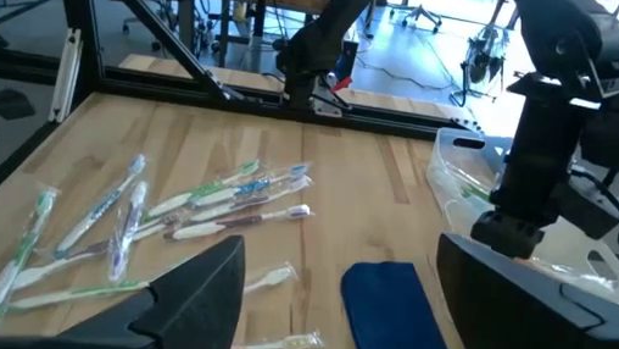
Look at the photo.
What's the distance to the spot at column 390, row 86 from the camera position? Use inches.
about 125.3 inches
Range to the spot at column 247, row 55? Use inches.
about 111.6 inches
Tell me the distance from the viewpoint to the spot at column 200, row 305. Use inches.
about 2.9 inches
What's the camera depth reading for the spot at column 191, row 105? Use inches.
about 28.4 inches
